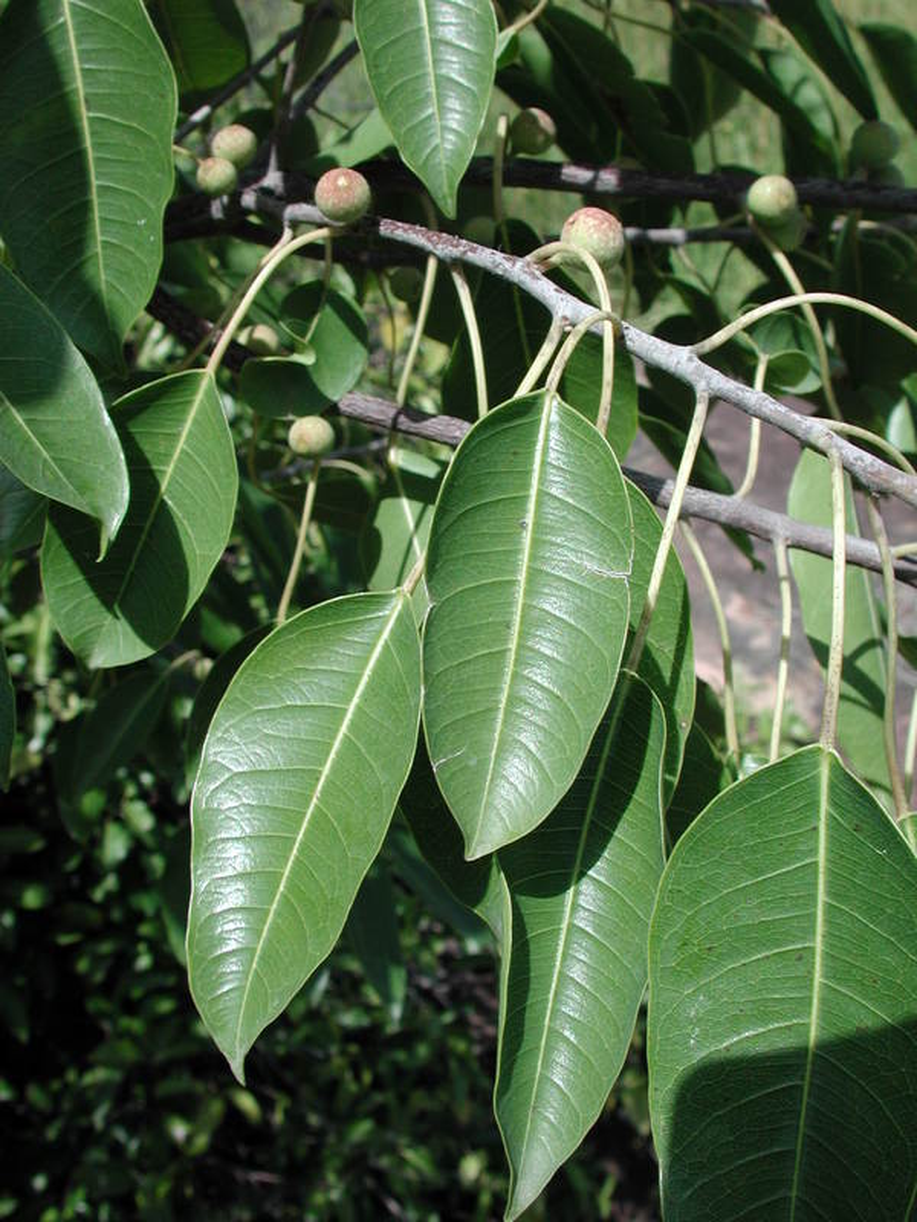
The estimated depth of the green leaf at (294, 802) from the camera is 35.0 cm.
The physical width of the green leaf at (294, 802) comes out to 3.7 cm.
The length of the leaf midrib at (570, 908) is about 10.3 cm.
The overall length of the green leaf at (294, 802) works out to 9.4 cm.
Along the camera's viewing axis, the leaf midrib at (570, 908) is 35.1 cm out.
